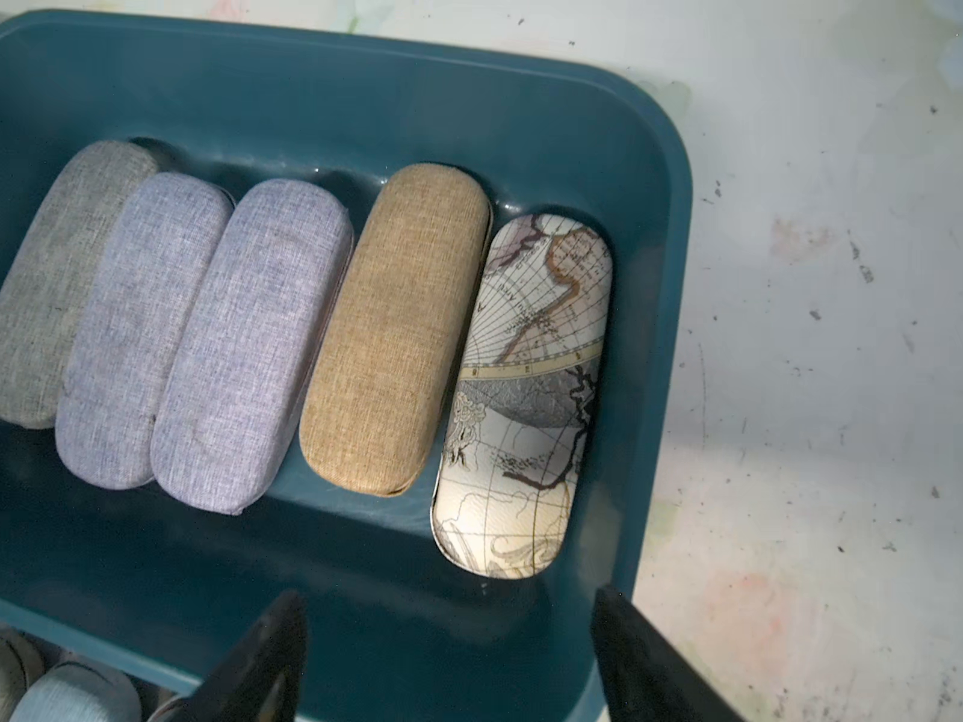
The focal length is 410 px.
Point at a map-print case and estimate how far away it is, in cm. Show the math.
Location: (527, 379)
Edges: (488, 576), (562, 217)
Size in the image = sqrt((562 - 488)^2 + (576 - 217)^2) = 367 px
Actual size: about 15.7 cm
Distance from the camera = focal length * actual size / size in the image = 410 * 15.7 / 367 = 17.5 cm
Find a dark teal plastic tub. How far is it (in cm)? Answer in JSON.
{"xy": [142, 580], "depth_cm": 18.6}
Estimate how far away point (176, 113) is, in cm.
23.4
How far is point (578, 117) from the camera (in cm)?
17.8
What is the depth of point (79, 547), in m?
0.196
